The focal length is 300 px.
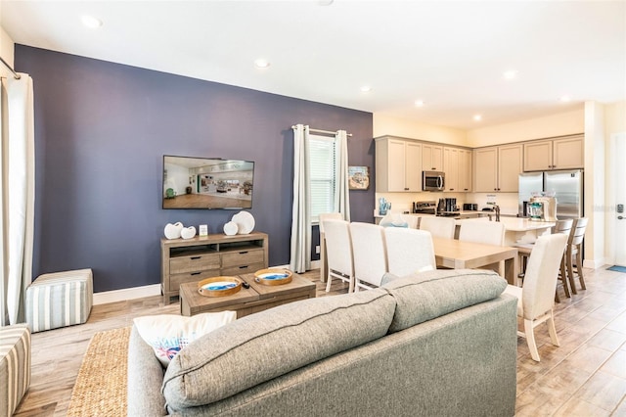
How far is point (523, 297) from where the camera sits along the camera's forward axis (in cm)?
222

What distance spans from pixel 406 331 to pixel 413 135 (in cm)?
573

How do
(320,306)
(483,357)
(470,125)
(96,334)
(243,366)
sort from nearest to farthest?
(243,366) → (320,306) → (483,357) → (96,334) → (470,125)

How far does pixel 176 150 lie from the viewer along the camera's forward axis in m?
3.82

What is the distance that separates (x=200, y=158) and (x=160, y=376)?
10.9ft

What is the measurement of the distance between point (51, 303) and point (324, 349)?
310 cm

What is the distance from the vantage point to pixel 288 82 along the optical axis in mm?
4074

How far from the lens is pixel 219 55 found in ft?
10.8

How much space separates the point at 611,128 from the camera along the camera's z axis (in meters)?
4.91

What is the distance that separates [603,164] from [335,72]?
15.7 feet

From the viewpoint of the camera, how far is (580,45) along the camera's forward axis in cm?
304

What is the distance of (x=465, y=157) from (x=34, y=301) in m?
7.39

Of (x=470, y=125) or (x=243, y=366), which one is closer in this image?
(x=243, y=366)

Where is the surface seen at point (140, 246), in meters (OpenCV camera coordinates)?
(-2.12, 0.46, 3.63)

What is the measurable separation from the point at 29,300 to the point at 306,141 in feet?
12.1

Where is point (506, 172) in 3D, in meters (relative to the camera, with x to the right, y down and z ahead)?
(4.02, -0.74, 6.16)

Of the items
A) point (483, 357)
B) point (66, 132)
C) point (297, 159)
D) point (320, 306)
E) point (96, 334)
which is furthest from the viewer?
point (297, 159)

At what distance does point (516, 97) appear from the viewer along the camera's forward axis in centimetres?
462

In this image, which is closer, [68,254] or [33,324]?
[33,324]

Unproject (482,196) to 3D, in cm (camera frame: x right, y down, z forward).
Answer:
(393, -28, 687)

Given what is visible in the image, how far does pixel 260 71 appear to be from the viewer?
372cm

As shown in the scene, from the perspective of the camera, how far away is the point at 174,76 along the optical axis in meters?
3.79

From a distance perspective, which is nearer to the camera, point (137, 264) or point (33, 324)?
point (33, 324)
